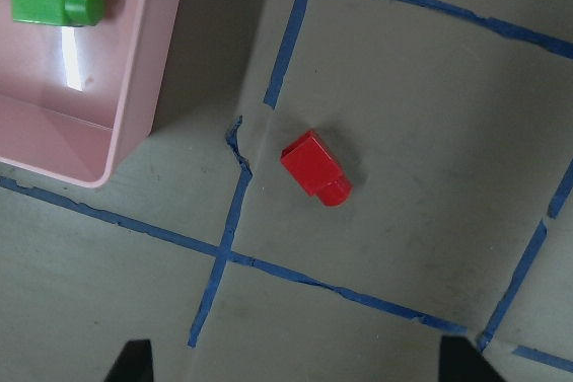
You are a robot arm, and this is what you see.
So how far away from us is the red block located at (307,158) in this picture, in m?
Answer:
It's about 0.347 metres away.
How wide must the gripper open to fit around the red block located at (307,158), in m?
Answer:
The red block located at (307,158): about 0.032 metres.
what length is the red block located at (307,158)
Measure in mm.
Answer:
It's 58 millimetres long.
